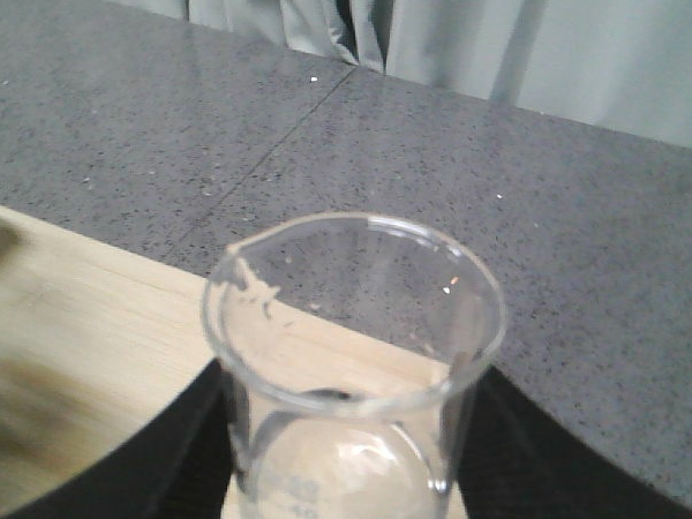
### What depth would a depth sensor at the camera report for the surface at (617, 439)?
0.275 metres

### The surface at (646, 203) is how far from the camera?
0.423 metres

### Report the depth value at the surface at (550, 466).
0.076 metres

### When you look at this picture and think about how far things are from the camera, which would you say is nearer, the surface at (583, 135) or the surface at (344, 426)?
the surface at (344, 426)

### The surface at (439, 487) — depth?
0.118 metres

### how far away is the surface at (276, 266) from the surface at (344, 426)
0.034 metres

